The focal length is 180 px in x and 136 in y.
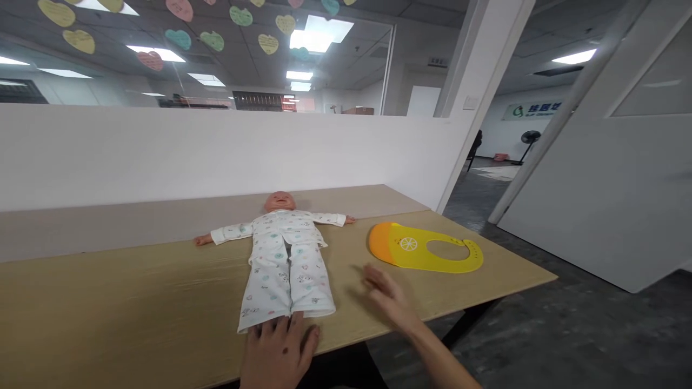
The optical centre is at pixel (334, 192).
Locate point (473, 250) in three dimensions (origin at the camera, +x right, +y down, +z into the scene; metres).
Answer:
(0.397, 0.221, 0.506)

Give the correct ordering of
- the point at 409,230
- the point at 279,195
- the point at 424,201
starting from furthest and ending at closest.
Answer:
the point at 424,201 > the point at 279,195 > the point at 409,230

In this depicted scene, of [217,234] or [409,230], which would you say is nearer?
[217,234]

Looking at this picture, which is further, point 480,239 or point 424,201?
point 424,201

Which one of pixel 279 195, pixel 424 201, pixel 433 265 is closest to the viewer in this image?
pixel 433 265

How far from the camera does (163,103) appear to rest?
382.0 cm

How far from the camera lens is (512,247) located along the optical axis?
60.40 inches

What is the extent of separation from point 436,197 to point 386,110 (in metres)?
1.694

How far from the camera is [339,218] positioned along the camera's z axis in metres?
0.625

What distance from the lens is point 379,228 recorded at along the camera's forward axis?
609 mm

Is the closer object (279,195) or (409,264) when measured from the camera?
(409,264)

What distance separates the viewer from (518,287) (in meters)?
0.387

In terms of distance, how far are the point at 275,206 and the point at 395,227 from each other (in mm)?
431

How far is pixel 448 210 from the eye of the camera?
6.875ft

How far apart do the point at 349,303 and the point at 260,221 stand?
0.373 metres

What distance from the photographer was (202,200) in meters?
0.662

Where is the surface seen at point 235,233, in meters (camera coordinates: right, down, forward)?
(-0.306, 0.168, 0.552)

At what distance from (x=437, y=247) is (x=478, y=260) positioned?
9.7cm

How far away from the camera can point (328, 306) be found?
0.328m

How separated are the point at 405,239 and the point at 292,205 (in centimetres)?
41.4

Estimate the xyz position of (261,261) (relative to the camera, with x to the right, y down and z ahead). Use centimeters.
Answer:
(-16.7, 21.1, 40.8)

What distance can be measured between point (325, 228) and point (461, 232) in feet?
1.489

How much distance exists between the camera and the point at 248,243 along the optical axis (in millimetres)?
534
